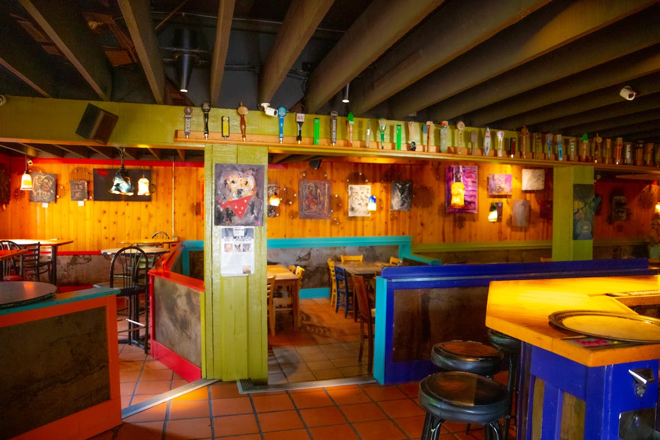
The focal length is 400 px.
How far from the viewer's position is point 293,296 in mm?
5898

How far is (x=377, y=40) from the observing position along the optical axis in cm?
230

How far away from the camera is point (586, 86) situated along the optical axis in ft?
10.3

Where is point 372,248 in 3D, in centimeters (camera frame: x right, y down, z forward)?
(88, 60, 844)

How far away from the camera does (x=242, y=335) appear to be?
388 cm

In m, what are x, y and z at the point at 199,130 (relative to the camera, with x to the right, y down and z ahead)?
(-1.21, -0.83, 3.74)

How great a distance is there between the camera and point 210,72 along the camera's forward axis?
3717 mm

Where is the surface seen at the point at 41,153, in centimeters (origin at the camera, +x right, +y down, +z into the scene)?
(-543, -126, 758)

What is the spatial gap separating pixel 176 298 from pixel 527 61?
3.81 meters

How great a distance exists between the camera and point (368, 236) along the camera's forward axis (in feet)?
27.7

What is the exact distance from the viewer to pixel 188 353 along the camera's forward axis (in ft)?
13.5

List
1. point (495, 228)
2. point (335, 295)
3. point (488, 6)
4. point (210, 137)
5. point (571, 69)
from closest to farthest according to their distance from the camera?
point (488, 6), point (571, 69), point (210, 137), point (335, 295), point (495, 228)

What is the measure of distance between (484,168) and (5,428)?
8656 millimetres

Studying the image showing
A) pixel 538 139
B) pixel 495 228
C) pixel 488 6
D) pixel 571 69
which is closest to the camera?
pixel 488 6

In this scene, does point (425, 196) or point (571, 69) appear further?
point (425, 196)

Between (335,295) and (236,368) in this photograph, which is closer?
(236,368)

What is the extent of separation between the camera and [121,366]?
4398mm

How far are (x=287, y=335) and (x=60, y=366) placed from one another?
3.26 m

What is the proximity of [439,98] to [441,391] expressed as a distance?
237 centimetres

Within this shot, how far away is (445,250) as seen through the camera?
342 inches

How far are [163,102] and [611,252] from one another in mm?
11079

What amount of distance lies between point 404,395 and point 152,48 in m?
3.45
